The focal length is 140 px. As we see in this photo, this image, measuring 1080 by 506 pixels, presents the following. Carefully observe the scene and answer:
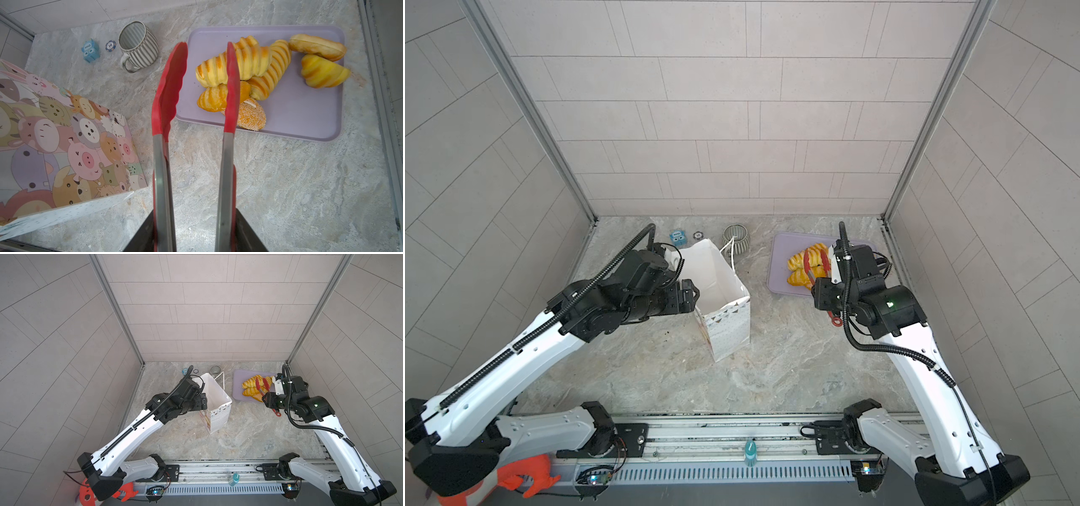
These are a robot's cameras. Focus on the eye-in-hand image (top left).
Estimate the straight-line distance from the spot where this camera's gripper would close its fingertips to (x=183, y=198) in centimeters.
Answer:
26.6

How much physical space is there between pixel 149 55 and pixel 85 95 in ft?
0.849

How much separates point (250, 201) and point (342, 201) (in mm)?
174

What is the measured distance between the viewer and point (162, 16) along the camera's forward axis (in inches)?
18.34

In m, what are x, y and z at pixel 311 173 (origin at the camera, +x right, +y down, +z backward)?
(0.249, 0.075, -0.298)

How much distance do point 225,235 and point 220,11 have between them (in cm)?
53.3

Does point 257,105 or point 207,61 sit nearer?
point 207,61

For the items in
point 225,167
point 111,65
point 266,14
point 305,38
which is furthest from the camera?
point 111,65

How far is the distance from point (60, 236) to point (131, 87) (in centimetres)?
44.2

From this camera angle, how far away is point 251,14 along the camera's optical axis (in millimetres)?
399

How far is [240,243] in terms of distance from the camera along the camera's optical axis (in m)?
0.070

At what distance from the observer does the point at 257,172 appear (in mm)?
320

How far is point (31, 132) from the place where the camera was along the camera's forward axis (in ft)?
0.591

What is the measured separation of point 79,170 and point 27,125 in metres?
0.080

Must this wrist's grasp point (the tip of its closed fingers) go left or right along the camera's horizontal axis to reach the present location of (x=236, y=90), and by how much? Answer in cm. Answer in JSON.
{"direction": "right", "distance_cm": 3.0}

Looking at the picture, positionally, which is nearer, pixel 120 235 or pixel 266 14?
pixel 120 235

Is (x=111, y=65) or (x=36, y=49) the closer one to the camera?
(x=111, y=65)

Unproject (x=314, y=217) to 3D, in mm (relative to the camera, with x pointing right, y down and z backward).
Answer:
(243, 152, -283)

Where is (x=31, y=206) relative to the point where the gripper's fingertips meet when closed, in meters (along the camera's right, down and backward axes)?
(-0.170, 0.018, -0.054)

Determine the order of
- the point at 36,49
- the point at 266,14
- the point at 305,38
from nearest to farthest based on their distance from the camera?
the point at 305,38, the point at 266,14, the point at 36,49

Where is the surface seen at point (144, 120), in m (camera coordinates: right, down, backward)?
(-0.144, -0.042, -0.407)

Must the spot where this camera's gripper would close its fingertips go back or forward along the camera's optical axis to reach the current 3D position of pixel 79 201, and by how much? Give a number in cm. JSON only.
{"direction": "forward", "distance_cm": 10.0}

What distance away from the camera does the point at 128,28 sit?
0.389 m

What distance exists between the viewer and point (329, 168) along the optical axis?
11.55 inches

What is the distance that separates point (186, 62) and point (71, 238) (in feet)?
1.728

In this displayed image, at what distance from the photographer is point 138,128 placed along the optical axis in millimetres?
405

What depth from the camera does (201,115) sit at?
14.59 inches
